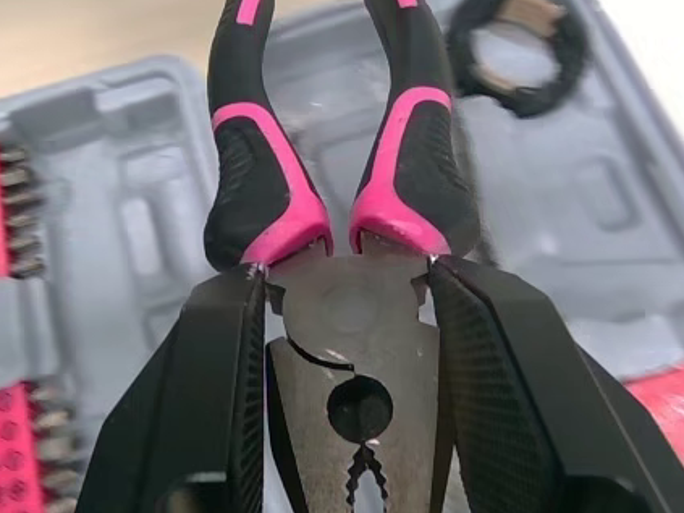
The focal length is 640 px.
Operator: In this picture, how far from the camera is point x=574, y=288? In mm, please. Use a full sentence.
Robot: Relative to the camera, point x=574, y=288 sits at a depth of 187 millimetres.
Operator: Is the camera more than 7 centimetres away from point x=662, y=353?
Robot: yep
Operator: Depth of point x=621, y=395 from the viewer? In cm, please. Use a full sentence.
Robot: The depth of point x=621, y=395 is 6.8 centimetres.
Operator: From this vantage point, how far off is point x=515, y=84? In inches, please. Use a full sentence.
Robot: Point x=515, y=84 has a depth from the camera of 8.0 inches.
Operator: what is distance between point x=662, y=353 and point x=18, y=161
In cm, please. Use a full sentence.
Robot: The 3D distance between point x=662, y=353 and point x=18, y=161 comes to 19.6 centimetres.
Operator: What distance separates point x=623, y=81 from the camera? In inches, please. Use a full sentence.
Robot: Point x=623, y=81 is at a depth of 8.0 inches.
